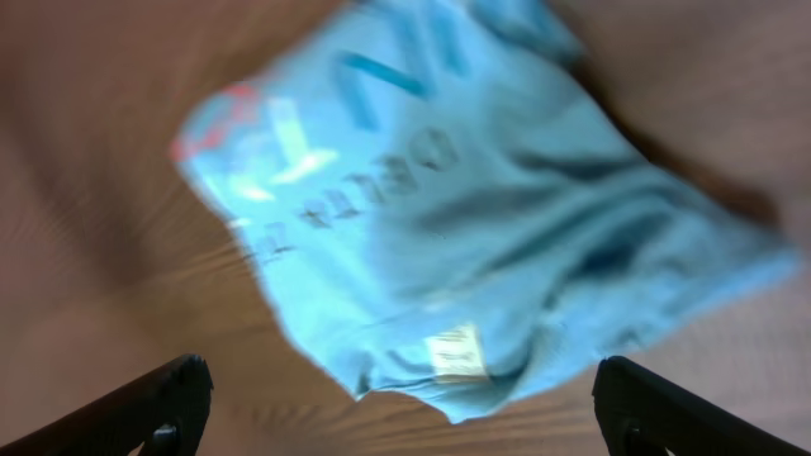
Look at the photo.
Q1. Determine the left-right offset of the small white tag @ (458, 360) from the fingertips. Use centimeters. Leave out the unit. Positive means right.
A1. 2.8

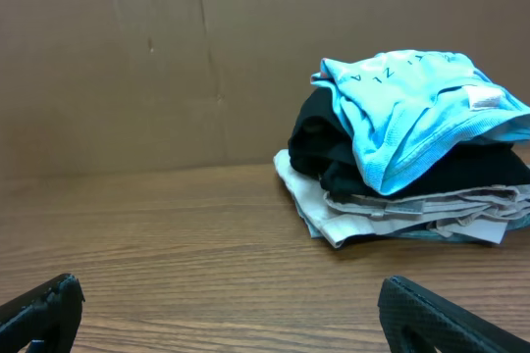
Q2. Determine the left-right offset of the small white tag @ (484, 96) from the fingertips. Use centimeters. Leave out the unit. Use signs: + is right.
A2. 23.1

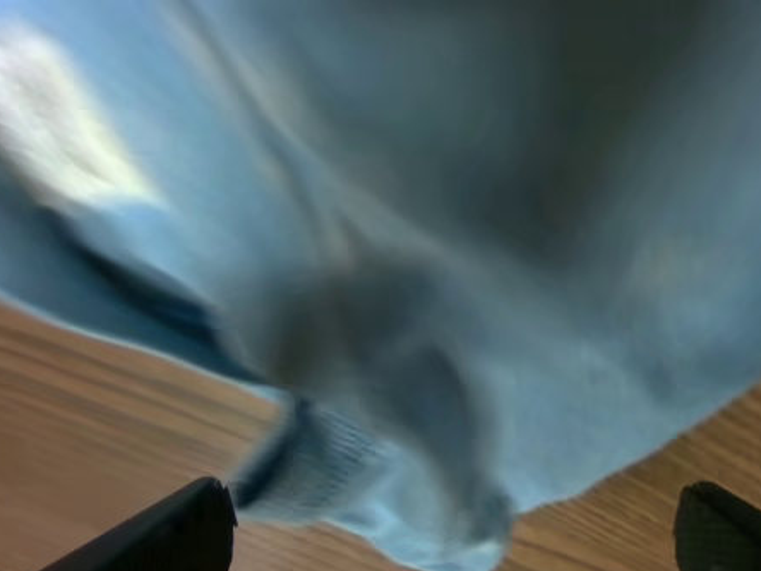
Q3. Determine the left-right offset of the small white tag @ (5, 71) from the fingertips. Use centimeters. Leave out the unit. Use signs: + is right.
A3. -10.0

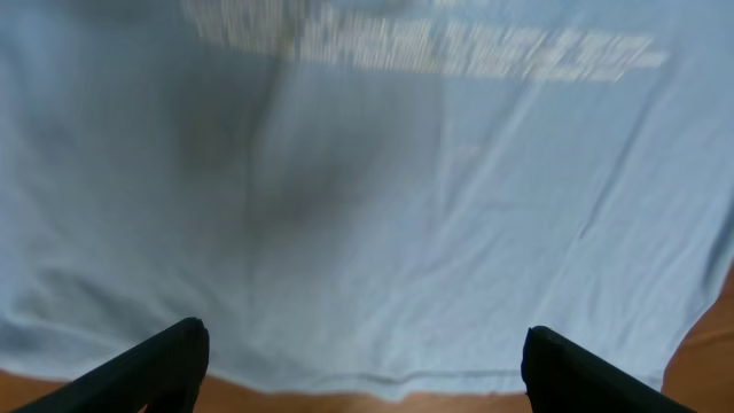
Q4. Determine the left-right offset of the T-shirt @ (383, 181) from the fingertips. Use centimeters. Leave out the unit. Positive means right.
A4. 1.0

